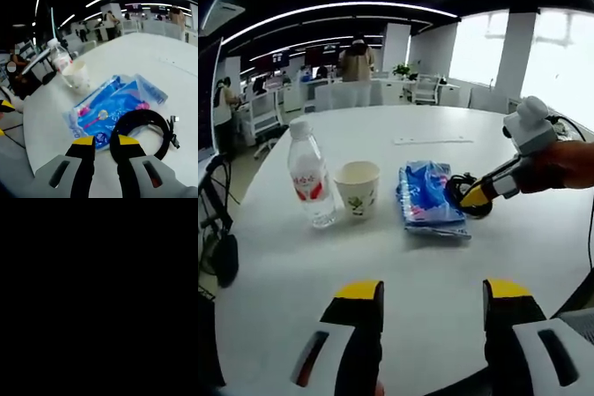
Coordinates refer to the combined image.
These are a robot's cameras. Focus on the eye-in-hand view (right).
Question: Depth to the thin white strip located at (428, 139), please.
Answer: Approximately 597 mm.

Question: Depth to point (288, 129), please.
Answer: Approximately 734 mm.

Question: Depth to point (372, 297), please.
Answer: Approximately 87 mm.

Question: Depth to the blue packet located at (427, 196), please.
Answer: Approximately 308 mm.

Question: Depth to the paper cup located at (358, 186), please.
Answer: Approximately 260 mm.

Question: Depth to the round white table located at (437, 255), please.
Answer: Approximately 258 mm.

